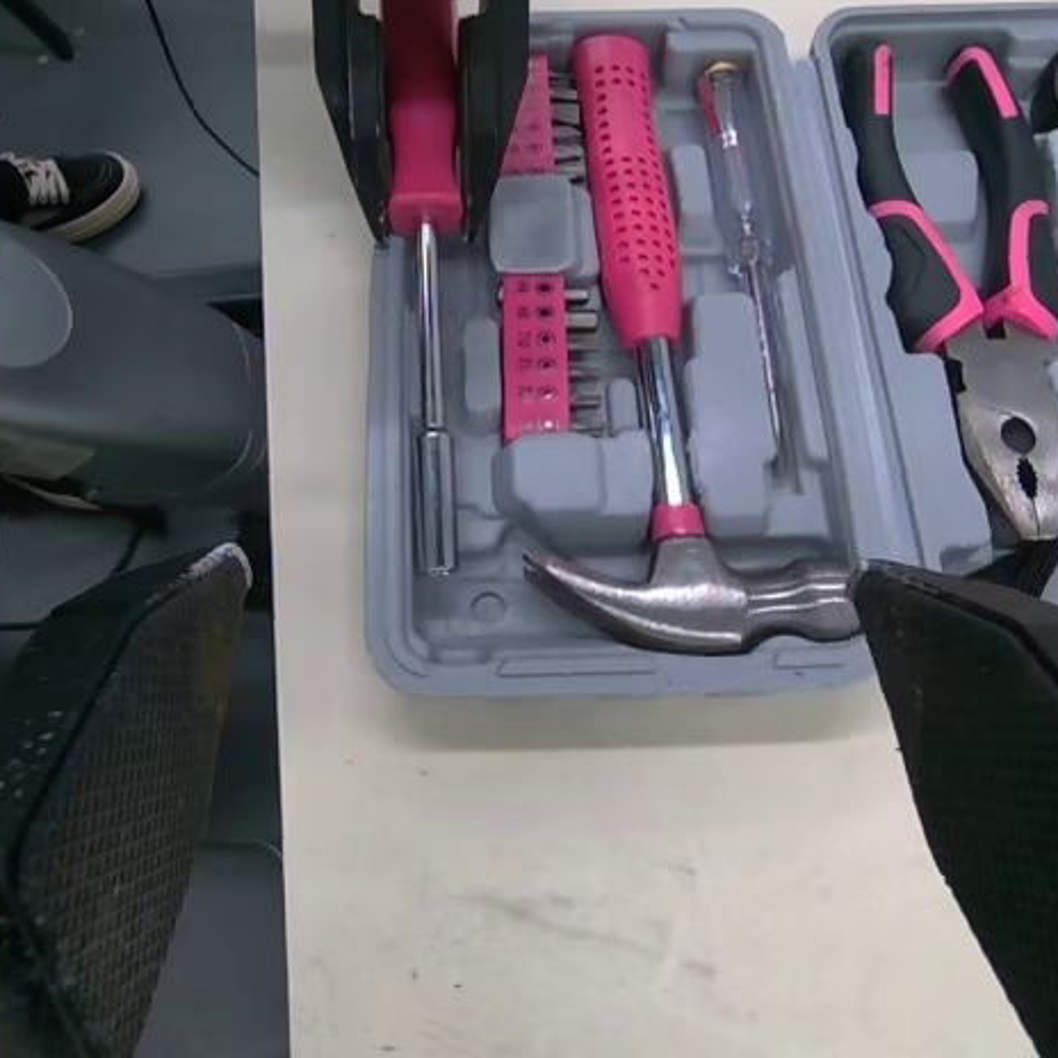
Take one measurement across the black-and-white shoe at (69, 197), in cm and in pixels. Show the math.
Actual size ≈ 12.1 cm
Opposite edges: (28, 197), (137, 197)
Apparent size = 137 − 28 = 109 px
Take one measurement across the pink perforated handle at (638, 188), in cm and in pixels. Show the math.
Actual size ≈ 2.0 cm
Opposite edges: (593, 195), (667, 185)
Apparent size = √((667 − 593)² + (195 − 185)²) = 75 px
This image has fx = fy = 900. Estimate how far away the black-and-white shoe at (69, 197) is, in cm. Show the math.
Depth = focal length × actual size ÷ apparent size = 900 × 12.1 ÷ 109 = 99.9 cm
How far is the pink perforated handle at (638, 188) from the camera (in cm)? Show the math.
Depth = focal length × actual size ÷ apparent size = 900 × 2.0 ÷ 75 = 24.0 cm
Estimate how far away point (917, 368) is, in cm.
22.1
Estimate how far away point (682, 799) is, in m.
0.207
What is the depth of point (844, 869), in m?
0.202
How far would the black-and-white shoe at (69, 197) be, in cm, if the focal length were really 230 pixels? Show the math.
Depth = focal length × actual size ÷ apparent size = 230 × 12.1 ÷ 109 = 25.5 cm
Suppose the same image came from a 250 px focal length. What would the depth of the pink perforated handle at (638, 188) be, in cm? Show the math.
Depth = focal length × actual size ÷ apparent size = 250 × 2.0 ÷ 75 = 6.7 cm
